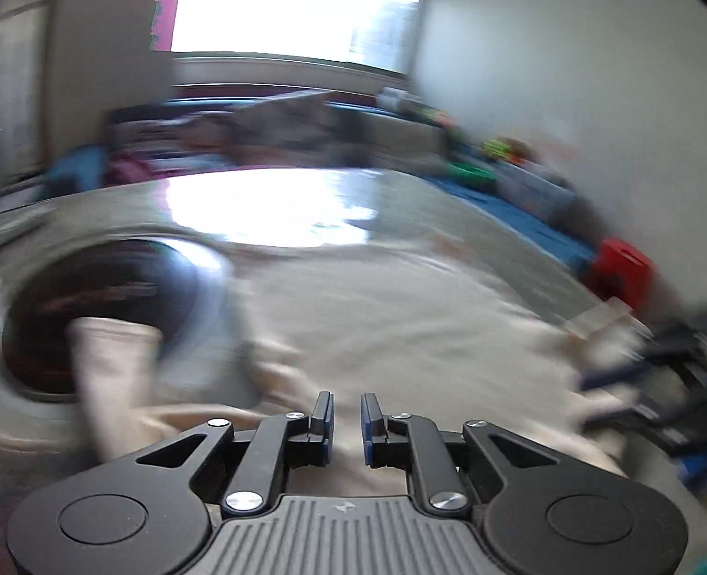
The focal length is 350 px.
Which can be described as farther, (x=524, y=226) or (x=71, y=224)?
(x=524, y=226)

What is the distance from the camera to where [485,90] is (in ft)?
7.263

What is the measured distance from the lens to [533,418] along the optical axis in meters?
0.224

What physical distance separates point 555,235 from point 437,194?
1365mm

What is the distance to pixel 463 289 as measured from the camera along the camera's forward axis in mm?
358

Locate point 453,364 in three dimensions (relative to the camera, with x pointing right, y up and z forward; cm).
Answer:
(7.7, -5.9, 25.9)

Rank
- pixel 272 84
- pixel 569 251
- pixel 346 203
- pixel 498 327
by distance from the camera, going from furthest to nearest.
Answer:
pixel 272 84, pixel 569 251, pixel 346 203, pixel 498 327

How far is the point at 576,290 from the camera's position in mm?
447

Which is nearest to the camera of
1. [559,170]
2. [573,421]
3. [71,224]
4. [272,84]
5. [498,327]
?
[573,421]

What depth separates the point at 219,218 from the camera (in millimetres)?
424

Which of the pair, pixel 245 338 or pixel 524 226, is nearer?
pixel 245 338

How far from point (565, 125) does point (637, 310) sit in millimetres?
1208

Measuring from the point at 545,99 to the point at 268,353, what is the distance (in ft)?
8.060

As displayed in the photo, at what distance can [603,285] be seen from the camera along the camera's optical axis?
1.501 meters

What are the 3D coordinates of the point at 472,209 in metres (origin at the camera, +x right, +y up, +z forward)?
(0.230, 0.154, 0.643)

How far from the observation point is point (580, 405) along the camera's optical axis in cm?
23.5

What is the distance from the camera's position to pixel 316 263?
349mm

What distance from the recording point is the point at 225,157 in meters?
1.637

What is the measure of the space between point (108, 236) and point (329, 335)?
0.312 metres

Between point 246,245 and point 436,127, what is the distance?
2293 mm

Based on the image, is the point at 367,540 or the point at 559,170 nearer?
the point at 367,540

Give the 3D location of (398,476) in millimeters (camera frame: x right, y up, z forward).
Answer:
(25, -103, 171)

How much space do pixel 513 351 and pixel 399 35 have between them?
3.365 m
